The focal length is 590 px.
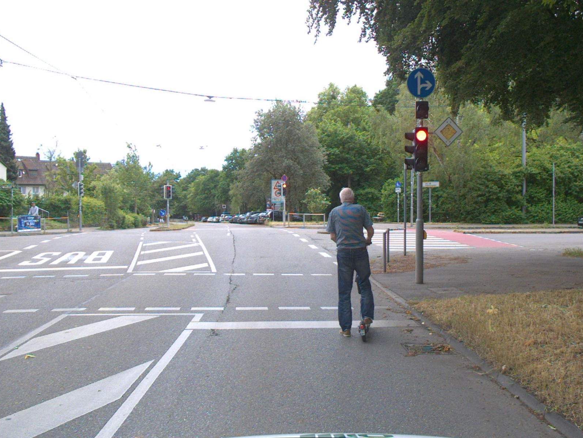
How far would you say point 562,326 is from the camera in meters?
6.23

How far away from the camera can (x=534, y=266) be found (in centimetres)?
1447

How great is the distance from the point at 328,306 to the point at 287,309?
0.76 metres

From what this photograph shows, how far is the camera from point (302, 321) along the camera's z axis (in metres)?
8.23

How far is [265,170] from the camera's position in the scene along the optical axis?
52996 millimetres

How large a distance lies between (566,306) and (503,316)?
95 cm

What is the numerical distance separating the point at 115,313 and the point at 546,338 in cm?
609

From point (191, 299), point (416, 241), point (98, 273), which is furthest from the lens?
point (416, 241)

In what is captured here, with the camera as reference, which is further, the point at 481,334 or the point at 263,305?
the point at 263,305

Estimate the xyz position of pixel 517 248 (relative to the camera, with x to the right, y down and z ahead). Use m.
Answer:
(8.70, 1.06, 22.34)

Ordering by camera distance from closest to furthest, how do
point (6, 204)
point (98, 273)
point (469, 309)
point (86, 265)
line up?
point (469, 309), point (98, 273), point (86, 265), point (6, 204)

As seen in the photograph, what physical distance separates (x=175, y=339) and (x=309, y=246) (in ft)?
51.5

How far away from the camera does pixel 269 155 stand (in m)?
52.1

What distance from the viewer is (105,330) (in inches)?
304

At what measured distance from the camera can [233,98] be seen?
92.4 ft

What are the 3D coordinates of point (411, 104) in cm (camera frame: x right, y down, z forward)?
(979, -886, 4759)

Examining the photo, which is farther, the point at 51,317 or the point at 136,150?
the point at 136,150

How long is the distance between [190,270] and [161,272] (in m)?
0.84

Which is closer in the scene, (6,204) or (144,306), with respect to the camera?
(144,306)

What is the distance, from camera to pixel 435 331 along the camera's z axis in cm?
769

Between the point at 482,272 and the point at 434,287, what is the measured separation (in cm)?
306

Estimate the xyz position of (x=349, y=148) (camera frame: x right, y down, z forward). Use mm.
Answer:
(6165, -7065, 62040)

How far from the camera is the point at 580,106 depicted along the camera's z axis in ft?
57.0
